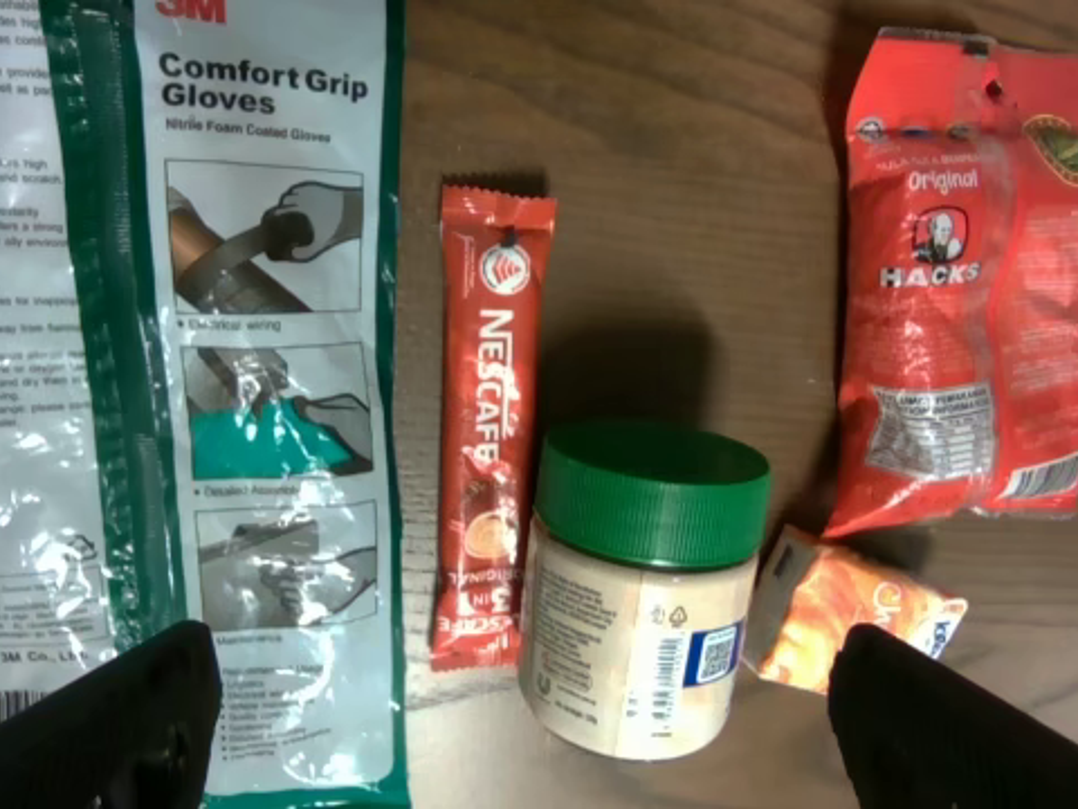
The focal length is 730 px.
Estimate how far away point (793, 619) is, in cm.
24.6
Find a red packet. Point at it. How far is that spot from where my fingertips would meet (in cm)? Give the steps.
Where the fingertips would meet: at (512, 663), depth: about 9.5 cm
Red packet: at (497, 225), depth: about 21.0 cm
Ahead = object depth - fingertip depth = 21.0 - 9.5 = 11.5 cm
Right of the fingertips: about -0.5 cm
Down from the fingertips: about -8.5 cm
Total distance = sqrt(ahead^2 + right^2 + down^2) = sqrt(11.5^2 + (-0.5)^2 + (-8.5)^2) = 14.3 cm
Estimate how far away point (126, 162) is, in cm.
17.9
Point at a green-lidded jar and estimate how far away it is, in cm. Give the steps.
Location: (652, 502)
Edge pixels: (529, 574), (747, 606)
Size in pixels = sqrt((747 - 529)^2 + (606 - 574)^2) = 220 px
True size: about 6.0 cm
Distance from the camera = focal length * true size / size in pixels = 730 * 6.0 / 220 = 19.9 cm
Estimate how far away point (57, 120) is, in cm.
17.4
